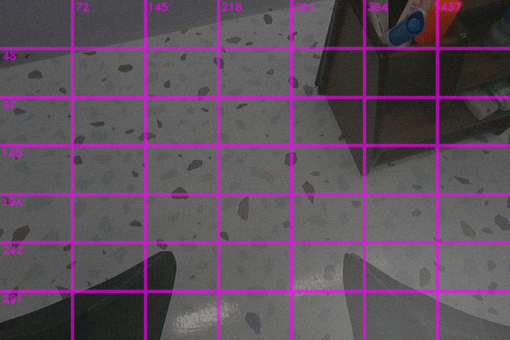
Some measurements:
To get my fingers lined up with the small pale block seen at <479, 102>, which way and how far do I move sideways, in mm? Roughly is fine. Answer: 223 mm to the right
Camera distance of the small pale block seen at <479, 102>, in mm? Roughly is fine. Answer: around 342 mm
